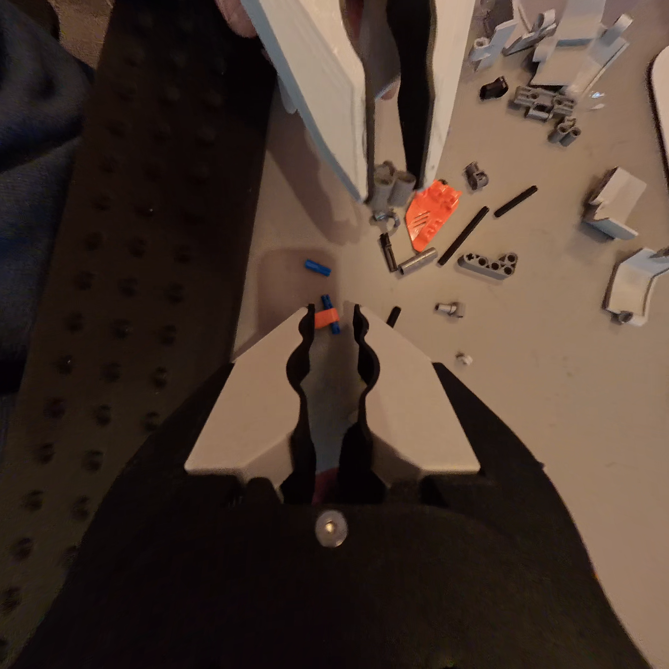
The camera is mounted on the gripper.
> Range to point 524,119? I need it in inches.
I'd estimate 7.3 inches.
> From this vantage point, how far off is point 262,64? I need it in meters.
Close to 0.166 meters.
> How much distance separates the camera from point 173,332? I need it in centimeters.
Depth: 14.3 centimeters.
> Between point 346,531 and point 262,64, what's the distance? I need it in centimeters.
Best guess: 23.1 centimeters.
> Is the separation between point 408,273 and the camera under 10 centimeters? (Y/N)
N
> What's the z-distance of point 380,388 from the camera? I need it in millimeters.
Roughly 84 millimeters.
